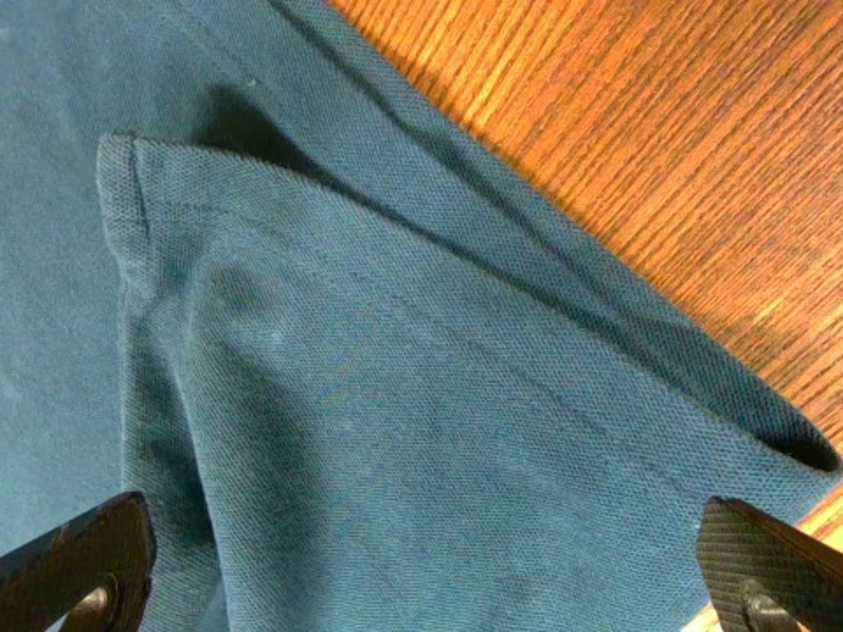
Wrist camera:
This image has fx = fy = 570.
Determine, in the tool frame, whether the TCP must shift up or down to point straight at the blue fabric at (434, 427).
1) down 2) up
1) down
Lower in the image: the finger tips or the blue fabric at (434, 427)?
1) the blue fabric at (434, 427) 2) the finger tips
2) the finger tips
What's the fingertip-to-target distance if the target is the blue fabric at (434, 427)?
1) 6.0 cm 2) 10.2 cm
1) 6.0 cm
